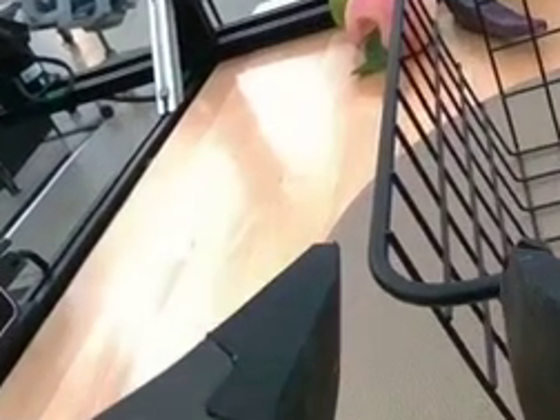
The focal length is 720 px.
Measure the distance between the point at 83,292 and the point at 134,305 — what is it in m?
0.058

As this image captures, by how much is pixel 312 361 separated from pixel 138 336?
1.208 feet

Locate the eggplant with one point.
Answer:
(478,12)

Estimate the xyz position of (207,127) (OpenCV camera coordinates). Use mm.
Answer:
(-63, -75, 648)

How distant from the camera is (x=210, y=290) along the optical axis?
17.16 inches

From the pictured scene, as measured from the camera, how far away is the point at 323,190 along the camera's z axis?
0.476m

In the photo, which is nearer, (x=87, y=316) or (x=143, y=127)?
(x=87, y=316)

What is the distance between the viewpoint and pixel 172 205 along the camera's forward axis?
0.552 metres

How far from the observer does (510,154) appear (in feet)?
1.348

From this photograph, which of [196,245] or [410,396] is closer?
[410,396]

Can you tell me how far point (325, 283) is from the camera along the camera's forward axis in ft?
0.285

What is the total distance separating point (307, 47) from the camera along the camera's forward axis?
0.717 metres

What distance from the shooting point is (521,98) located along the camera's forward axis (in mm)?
463

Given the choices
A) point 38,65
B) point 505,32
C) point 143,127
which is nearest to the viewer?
point 505,32

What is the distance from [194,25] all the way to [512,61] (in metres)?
0.392

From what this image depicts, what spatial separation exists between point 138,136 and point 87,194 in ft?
0.304

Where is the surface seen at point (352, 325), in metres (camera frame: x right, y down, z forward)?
(0.037, 0.057, 0.356)

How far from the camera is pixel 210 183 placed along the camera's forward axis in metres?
0.553
